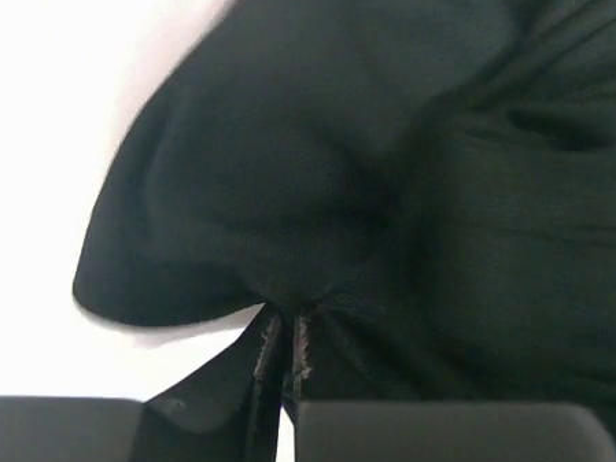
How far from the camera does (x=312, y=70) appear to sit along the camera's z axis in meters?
0.14

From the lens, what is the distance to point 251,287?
0.501 ft

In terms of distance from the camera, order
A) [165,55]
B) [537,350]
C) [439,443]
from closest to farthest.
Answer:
[439,443] → [165,55] → [537,350]

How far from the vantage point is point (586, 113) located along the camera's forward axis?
161mm

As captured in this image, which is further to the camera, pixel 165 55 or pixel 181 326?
pixel 181 326

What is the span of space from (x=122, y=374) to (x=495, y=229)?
0.12 metres

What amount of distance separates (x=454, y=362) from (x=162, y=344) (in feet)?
0.30

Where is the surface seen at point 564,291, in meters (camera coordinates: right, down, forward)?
(0.081, 0.019, 0.167)

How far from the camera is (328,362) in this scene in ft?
0.31

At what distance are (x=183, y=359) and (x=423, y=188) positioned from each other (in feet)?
0.28

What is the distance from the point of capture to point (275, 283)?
0.504ft

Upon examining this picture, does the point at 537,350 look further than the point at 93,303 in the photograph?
Yes

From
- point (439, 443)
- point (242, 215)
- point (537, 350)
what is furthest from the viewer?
point (537, 350)

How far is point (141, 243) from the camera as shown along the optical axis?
0.461 feet

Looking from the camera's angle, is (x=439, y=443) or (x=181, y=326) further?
(x=181, y=326)

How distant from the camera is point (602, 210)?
16.5 centimetres

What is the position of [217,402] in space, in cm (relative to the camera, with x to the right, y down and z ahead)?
(-1.3, 2.5, 7.7)

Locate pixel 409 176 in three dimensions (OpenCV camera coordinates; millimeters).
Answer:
(30, -16, 159)

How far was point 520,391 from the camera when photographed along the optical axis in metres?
0.17

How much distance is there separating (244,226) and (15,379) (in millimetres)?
69

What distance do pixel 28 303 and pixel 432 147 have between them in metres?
0.12

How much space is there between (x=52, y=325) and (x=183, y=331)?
1.42 inches

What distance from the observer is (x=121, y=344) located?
0.15 m
